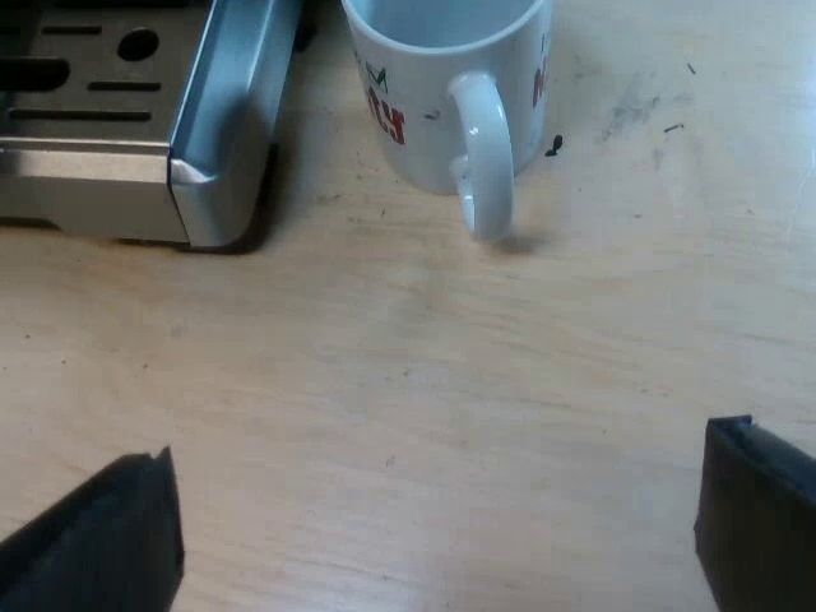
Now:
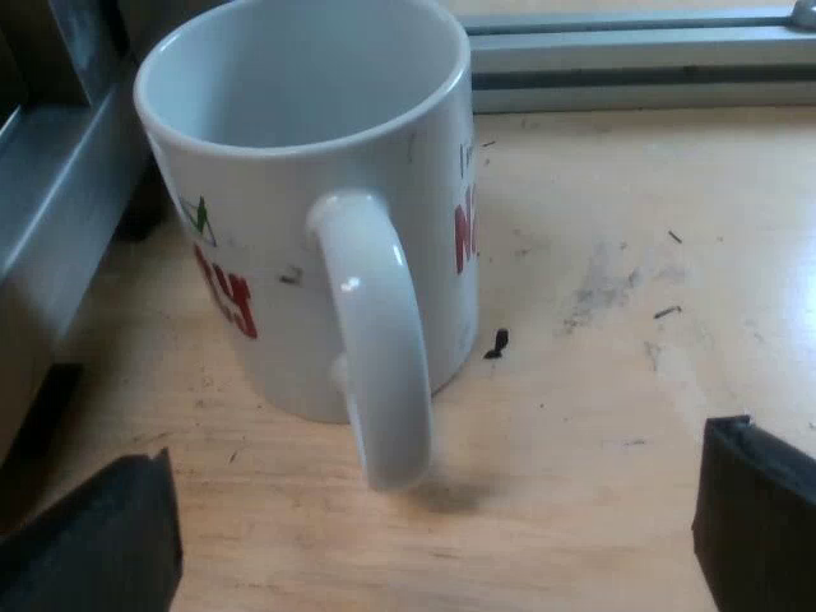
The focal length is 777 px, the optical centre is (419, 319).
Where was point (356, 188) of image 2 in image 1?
[478, 70]
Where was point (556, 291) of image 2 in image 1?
[599, 107]
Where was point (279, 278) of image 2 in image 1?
[425, 115]
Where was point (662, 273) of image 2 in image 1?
[676, 96]
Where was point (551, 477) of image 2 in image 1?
[579, 237]
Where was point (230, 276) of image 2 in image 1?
[392, 109]
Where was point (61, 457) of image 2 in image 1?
[279, 208]
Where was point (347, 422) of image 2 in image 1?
[455, 195]
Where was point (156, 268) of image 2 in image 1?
[317, 73]
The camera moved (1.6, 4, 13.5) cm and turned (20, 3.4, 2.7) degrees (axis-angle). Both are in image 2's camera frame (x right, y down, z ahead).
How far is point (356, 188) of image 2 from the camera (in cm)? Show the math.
Match in image 1: (478, 70)
Lens distortion: small
With the camera's turn undone = (478, 70) rotated by (-20, -3.4, -2.7) degrees = (425, 348)
Parallax in y = 348 - 188 = 160 px
Pixels from centre = 348 - 319 = 29 px
Depth = (focal length · move down - pixels from centre · move ahead) / parallax = (777 · 4 - 29 · 13.5) / 160 = (3108 - 391.5) / 160 = 2716.5 / 160 = 17.0 cm
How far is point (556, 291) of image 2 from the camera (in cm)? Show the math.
Match in image 1: (599, 107)
Lens distortion: small
With the camera's turn undone = (599, 107) rotated by (-20, -3.4, -2.7) degrees = (542, 377)
Parallax in y = 377 - 291 = 86 px
Pixels from centre = 377 - 319 = 58 px
Depth = (focal length · move down - pixels from centre · move ahead) / parallax = (777 · 4 - 58 · 13.5) / 86 = (3108 - 783) / 86 = 2325 / 86 = 27.0 cm
